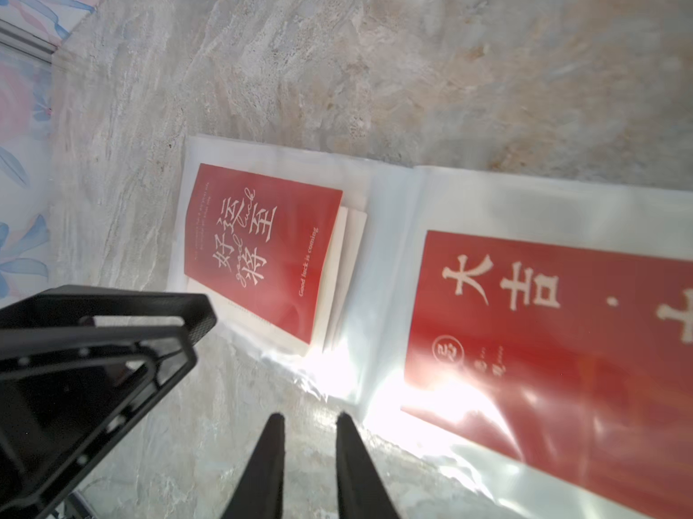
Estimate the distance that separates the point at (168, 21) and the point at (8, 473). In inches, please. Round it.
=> Around 16 inches, point to point.
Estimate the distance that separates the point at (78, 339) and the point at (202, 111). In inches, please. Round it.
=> Around 10 inches, point to point.
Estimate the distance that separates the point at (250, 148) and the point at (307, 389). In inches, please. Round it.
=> Around 7 inches, point to point.
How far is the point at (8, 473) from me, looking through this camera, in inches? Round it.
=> 3 inches from the camera.
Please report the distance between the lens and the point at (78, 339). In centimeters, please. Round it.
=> 9 centimeters.
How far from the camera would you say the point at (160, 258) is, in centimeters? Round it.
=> It's 33 centimeters away.
